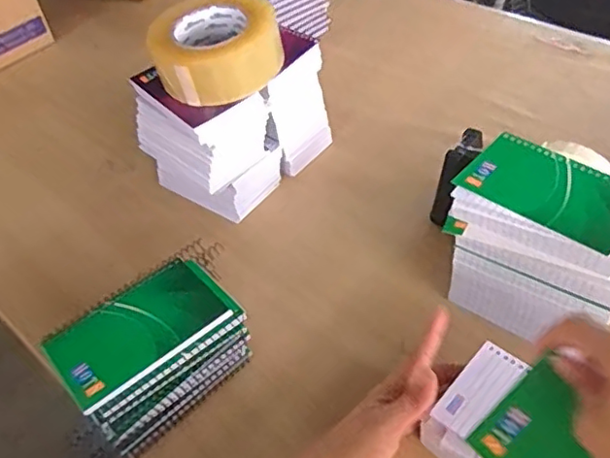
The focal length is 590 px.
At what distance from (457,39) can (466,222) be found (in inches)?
22.07

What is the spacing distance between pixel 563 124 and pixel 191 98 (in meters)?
0.492

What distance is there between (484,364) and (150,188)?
45.7 centimetres

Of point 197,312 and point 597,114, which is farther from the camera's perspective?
point 597,114

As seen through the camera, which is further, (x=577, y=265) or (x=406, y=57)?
(x=406, y=57)

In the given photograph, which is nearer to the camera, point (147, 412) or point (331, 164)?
point (147, 412)

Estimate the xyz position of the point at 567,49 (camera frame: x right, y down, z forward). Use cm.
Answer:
(39.0, -26.8, 87.5)

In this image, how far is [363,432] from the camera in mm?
399

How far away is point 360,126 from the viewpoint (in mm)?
814

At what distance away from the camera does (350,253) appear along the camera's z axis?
636mm

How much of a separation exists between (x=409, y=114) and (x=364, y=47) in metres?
0.173

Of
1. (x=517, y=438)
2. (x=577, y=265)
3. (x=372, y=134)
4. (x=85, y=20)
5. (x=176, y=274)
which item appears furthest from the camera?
(x=85, y=20)

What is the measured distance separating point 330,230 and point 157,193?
8.83 inches

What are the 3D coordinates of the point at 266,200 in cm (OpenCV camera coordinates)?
(-4.6, -3.4, 70.7)

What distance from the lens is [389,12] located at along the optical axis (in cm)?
100.5

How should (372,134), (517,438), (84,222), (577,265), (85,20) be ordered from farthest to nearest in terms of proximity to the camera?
(85,20) → (372,134) → (84,222) → (577,265) → (517,438)

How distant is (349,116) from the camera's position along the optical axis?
0.832 m

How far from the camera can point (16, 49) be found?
3.371 feet

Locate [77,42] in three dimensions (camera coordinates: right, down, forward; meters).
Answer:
(-0.427, -0.351, 1.104)

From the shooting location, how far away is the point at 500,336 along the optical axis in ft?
1.810

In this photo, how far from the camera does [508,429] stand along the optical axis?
35.5cm

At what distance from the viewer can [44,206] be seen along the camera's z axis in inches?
30.34

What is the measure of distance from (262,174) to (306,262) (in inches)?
5.10
